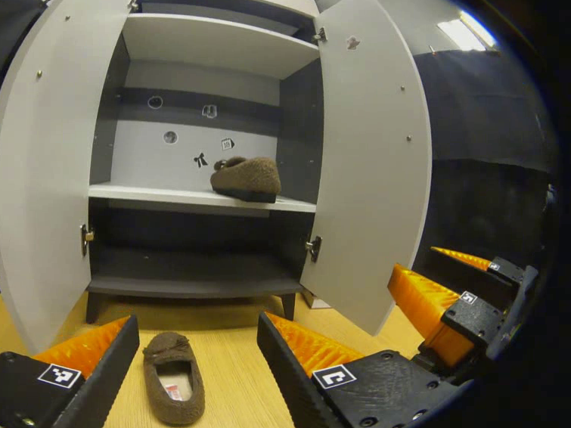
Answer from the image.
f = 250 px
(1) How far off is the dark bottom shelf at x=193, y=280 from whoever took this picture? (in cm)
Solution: Around 44 centimetres.
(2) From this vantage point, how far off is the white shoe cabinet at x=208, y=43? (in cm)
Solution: Roughly 43 centimetres from the viewpoint.
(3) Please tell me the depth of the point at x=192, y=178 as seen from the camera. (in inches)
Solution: Somewhere near 28 inches.
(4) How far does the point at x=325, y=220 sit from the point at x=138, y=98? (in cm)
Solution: Best guess: 64 centimetres.
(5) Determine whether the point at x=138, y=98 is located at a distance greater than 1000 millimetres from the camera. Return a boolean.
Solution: false
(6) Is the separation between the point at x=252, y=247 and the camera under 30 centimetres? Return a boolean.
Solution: false
